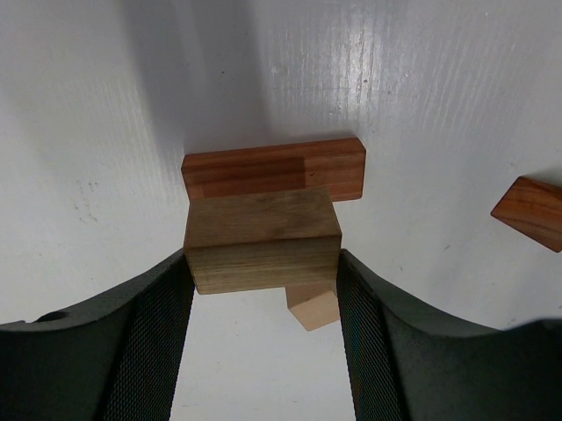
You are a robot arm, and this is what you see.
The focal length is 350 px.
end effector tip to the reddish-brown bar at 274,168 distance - 0.04 meters
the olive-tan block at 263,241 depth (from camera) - 0.12 meters
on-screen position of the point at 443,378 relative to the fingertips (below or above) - below
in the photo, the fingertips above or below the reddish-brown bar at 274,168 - below
